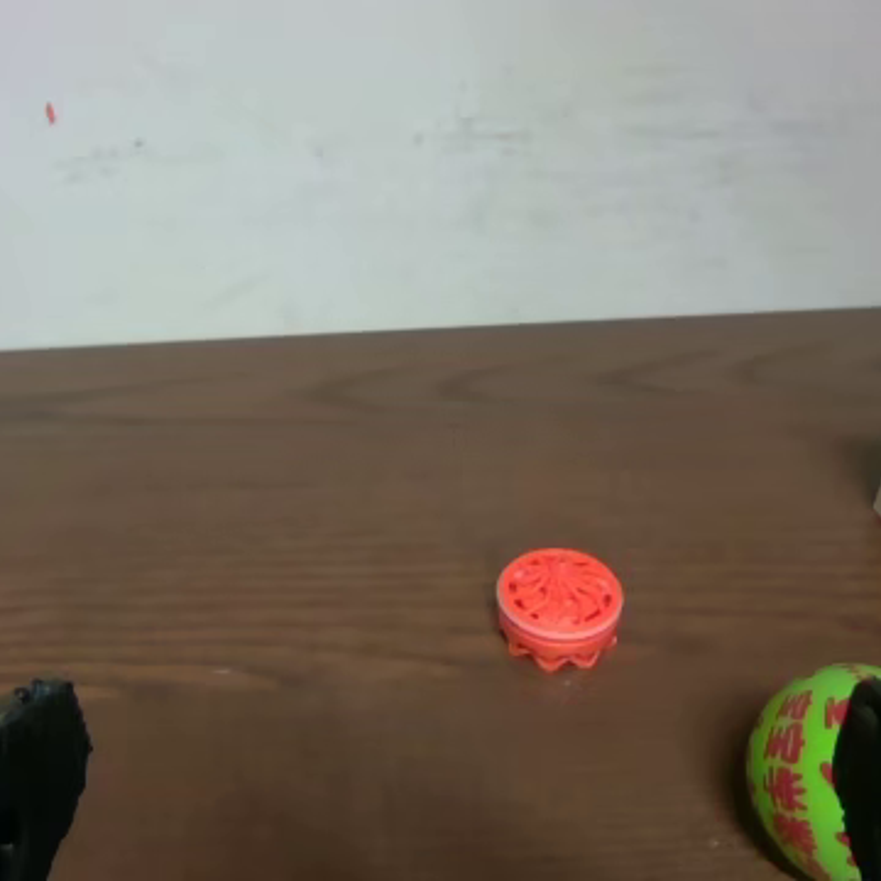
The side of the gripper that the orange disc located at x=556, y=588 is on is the right.
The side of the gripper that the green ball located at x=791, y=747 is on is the right.
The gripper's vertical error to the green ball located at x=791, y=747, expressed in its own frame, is 4.3 inches down.
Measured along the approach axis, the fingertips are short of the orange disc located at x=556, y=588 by 7.9 inches.
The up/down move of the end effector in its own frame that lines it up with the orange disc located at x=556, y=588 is 5.1 inches down.
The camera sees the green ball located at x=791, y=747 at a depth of 9.1 inches.
